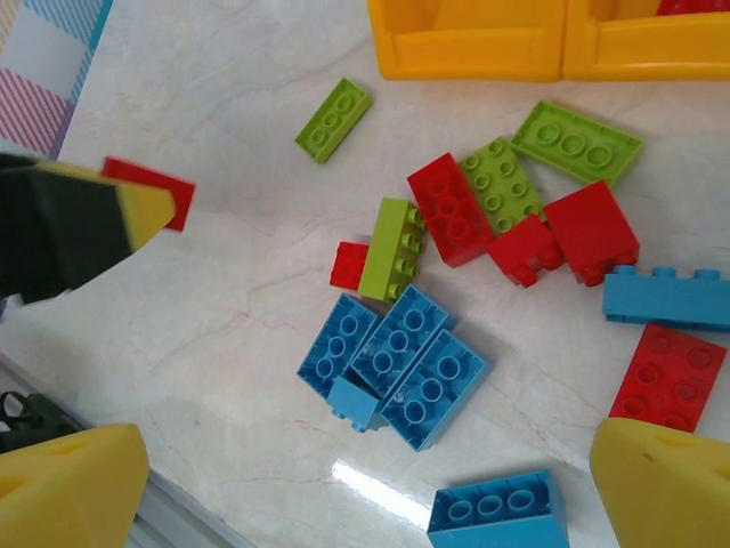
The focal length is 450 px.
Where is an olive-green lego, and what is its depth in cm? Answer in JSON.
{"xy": [508, 199], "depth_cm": 26.5}
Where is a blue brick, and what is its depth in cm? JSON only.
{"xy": [665, 299], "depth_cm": 19.7}
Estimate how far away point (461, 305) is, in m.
0.276
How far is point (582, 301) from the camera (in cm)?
24.2
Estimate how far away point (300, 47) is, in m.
0.401
